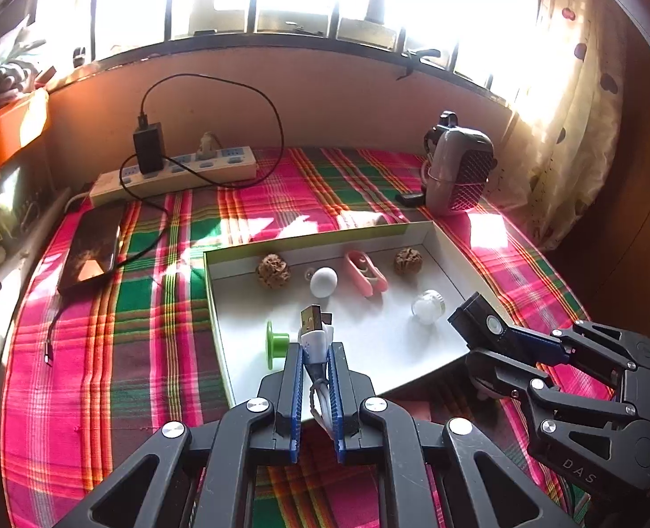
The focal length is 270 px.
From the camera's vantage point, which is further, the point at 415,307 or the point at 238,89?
the point at 238,89

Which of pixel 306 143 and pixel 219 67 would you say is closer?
pixel 219 67

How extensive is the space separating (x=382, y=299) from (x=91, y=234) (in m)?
0.337

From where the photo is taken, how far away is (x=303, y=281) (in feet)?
0.808

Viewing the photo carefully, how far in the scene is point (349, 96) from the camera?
0.444m

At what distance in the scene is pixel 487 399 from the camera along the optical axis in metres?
0.185

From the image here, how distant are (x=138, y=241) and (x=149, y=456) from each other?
27.6 cm

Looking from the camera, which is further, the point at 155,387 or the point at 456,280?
the point at 456,280

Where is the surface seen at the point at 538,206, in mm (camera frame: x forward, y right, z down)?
(618, 630, -181)

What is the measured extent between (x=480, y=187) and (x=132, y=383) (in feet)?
1.575

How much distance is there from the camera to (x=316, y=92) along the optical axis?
0.425 meters

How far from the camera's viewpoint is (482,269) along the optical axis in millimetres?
307

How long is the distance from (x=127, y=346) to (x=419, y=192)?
1.476 ft

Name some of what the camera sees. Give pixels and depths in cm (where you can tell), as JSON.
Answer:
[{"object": "green-capped round knob", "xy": [276, 343], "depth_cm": 16.8}, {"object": "white USB cable plug", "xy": [313, 334]}]

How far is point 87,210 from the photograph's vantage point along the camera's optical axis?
0.933 feet

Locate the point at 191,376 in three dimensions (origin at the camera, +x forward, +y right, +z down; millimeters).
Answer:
(169, -96, 80)

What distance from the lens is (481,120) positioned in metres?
0.551

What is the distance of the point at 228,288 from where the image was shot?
228 mm
